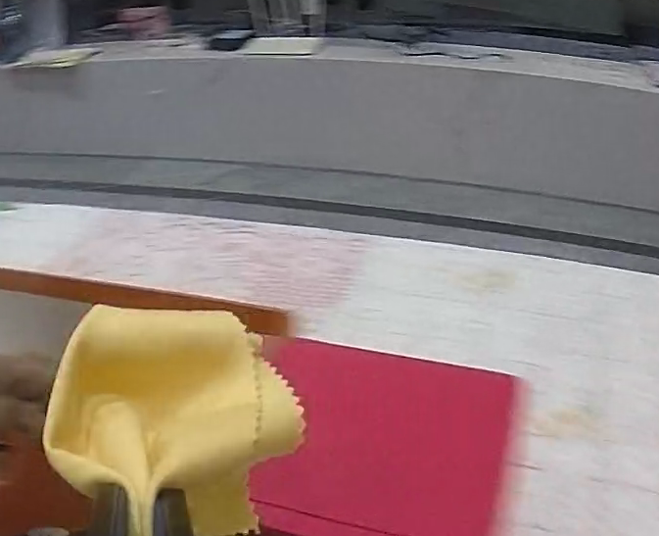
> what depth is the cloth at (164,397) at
14.3 centimeters from the camera.
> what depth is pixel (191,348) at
14.5 centimeters from the camera.
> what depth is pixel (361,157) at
186.9 centimeters from the camera.
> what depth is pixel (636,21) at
175.9 centimeters from the camera.
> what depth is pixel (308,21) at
192.3 centimeters from the camera.
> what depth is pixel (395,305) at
60.2 centimeters from the camera.
